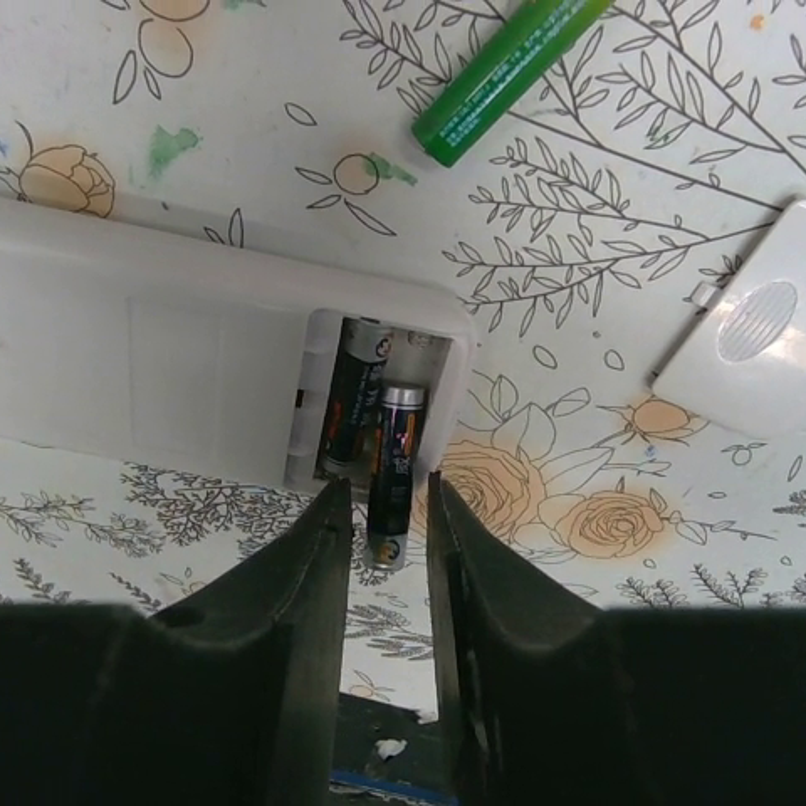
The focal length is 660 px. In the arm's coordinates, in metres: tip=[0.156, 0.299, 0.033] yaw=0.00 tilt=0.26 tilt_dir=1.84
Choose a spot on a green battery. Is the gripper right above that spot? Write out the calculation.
Green battery: pixel (541, 29)
Spot straight below the gripper: (389, 495)
Error right in the picture ≈ 0.023 m
Error up in the picture ≈ 0.091 m
Picture right, in the arm's axes = (cos(yaw), sin(yaw)) = (cos(0.00), sin(0.00)) = (1.000, 0.000)
Picture up, in the arm's axes = (-sin(yaw), cos(yaw)) = (0.000, 1.000)
Move = error right × picture right + error up × picture up = 0.023 × (1.000, 0.000) + 0.091 × (0.000, 1.000) = (0.023, 0.091) m
Goal = tip + move = (0.156, 0.299) + (0.023, 0.091) = (0.179, 0.390) m
Length of the move = √(0.023² + 0.091²) = 0.094 m
Lined up (within 0.02 m)? 0.094 ≥ 0.02, so no
